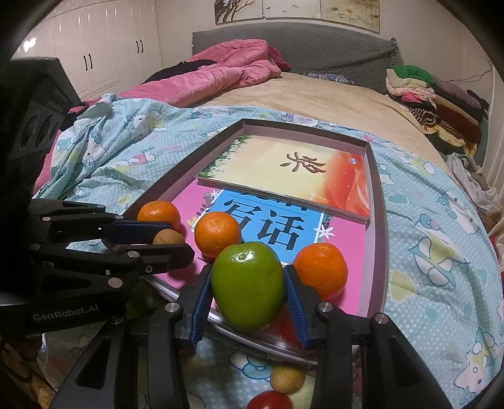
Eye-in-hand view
Question: If the wrist camera were rolled a half turn about its viewing axis before the shot, which side of the yellowish fruit near (x=167, y=236) would the green apple appear on, right or left?
Answer: Left.

Question: If you packed items into a bag while scanning the picture left to right, would the green apple go in after the yellowish fruit near (x=167, y=236)?
Answer: Yes.

